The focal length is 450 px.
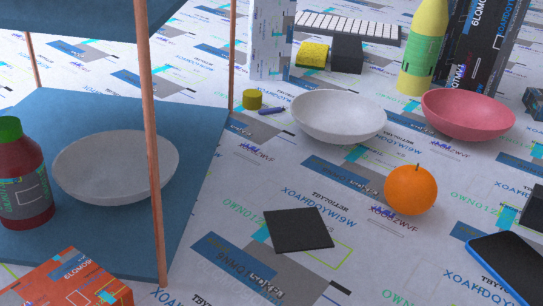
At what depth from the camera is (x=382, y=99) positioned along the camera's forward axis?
812 millimetres

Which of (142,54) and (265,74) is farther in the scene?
(265,74)

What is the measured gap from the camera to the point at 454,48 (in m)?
0.881

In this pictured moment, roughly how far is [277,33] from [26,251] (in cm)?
53.4

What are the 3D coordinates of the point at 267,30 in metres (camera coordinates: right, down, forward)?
(-0.007, -0.217, 0.791)

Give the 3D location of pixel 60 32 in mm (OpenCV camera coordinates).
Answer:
(-142, -81, 302)

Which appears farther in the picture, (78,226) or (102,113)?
(102,113)

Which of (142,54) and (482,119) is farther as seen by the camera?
(482,119)

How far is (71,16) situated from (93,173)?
0.274 m

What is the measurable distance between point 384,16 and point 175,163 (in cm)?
94.8

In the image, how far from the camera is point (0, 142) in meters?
0.420

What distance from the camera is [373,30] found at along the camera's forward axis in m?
1.098

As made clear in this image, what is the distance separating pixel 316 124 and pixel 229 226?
266 millimetres

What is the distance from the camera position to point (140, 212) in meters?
0.502

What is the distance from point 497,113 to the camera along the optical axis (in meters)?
0.739

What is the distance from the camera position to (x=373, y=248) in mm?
494

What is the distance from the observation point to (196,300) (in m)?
0.419

